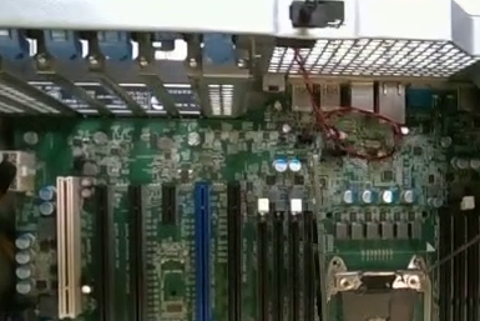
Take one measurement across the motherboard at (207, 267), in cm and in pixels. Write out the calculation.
True span ≈ 27.5 cm
Endpoints: (16, 284), (437, 248)
Span in the image = √((437 - 16)² + (284 - 248)²) = 423 px
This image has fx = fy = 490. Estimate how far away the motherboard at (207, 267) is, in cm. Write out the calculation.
Distance = focal length · true span / span in the image = 490 · 27.5 / 423 = 31.9 cm
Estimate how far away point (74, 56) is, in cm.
19.9
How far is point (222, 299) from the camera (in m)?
0.324
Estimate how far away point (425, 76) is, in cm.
29.9
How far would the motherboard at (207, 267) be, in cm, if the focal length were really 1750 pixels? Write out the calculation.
Distance = focal length · true span / span in the image = 1750 · 27.5 / 423 = 113.8 cm
